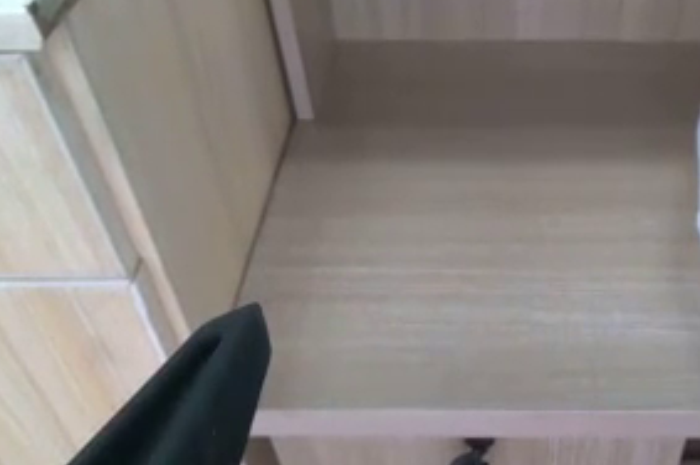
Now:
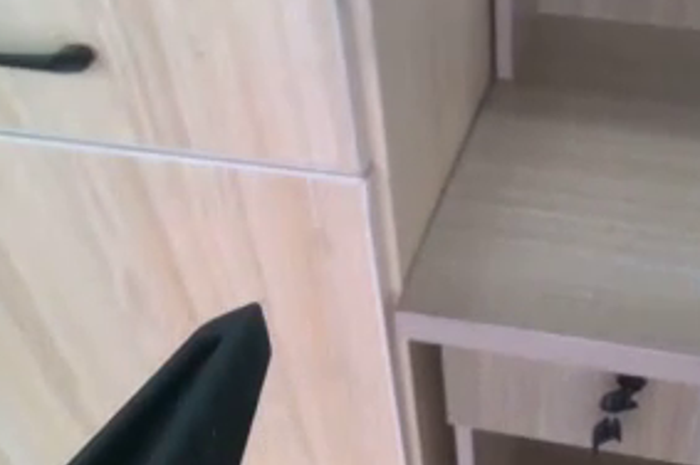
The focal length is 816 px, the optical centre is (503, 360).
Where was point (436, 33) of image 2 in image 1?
[203, 94]
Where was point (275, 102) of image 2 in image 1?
[2, 212]
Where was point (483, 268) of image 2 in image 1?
[301, 342]
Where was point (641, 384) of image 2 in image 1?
[489, 443]
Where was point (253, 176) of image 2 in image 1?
[0, 293]
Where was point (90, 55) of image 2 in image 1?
out of view
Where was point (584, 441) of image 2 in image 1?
out of view
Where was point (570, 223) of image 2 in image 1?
[391, 276]
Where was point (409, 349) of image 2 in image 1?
hidden
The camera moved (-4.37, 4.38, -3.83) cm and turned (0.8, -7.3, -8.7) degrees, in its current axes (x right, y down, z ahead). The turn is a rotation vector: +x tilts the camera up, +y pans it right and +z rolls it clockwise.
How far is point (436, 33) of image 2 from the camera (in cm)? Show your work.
In image 1: (203, 94)
Lens distortion: small
With the camera's turn undone = (203, 94) rotated by (-0.8, 7.3, 8.7) degrees = (357, 82)
Parallax in x = 357 − 436 = -79 px
Pixels from centre = 357 − 503 = -146 px
Depth = (focal length × move right − pixels from centre × move ahead) ÷ parallax = (816 × (-4.37) − (-146) × (-3.83)) ÷ (-79) = (-3565.92 − 559.18) ÷ (-79) = -4125.1 ÷ (-79) = 52.2 cm
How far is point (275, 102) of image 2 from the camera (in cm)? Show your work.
In image 1: (2, 212)
Lens distortion: small
With the camera's turn undone = (2, 212) rotated by (-0.8, 7.3, 8.7) degrees = (161, 171)
Parallax in x = 161 − 275 = -114 px
Pixels from centre = 161 − 503 = -342 px
Depth = (focal length × move right − pixels from centre × move ahead) ÷ parallax = (816 × (-4.37) − (-342) × (-3.83)) ÷ (-114) = (-3565.92 − 1309.86) ÷ (-114) = -4875.78 ÷ (-114) = 42.8 cm
